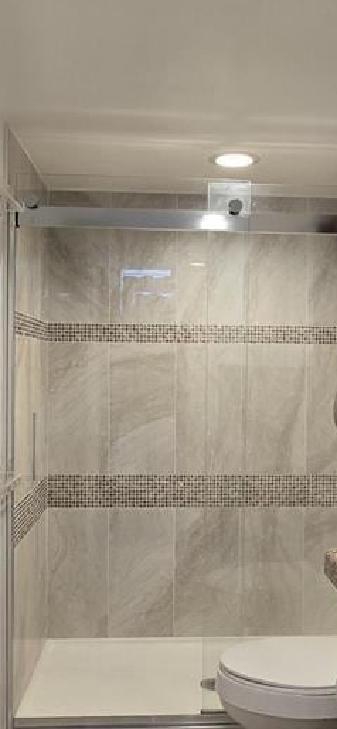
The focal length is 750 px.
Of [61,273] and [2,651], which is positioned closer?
[2,651]

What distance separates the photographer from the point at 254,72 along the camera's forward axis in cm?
216

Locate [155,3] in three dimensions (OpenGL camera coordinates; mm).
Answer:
(-29, 823, -1737)

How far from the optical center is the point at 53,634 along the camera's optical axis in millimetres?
3263

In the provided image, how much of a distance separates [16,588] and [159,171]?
1748mm

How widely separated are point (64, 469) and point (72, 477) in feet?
0.17

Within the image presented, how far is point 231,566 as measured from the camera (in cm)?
290

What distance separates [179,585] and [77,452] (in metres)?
0.70

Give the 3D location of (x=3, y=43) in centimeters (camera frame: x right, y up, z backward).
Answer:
(-42, 83, -198)

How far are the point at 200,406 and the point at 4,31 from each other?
5.12 feet

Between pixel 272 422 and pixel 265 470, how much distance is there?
188mm

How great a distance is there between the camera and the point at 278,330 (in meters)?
2.88

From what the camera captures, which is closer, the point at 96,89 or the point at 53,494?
the point at 96,89

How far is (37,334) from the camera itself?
10.2 ft

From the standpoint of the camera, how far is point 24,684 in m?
2.91

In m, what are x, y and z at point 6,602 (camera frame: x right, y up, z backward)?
(-0.57, -0.84, -2.65)

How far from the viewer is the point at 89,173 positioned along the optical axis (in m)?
2.95

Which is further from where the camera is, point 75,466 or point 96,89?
point 75,466

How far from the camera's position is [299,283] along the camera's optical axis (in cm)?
287

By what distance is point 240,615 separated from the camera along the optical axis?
285 centimetres

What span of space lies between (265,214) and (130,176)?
0.51 metres
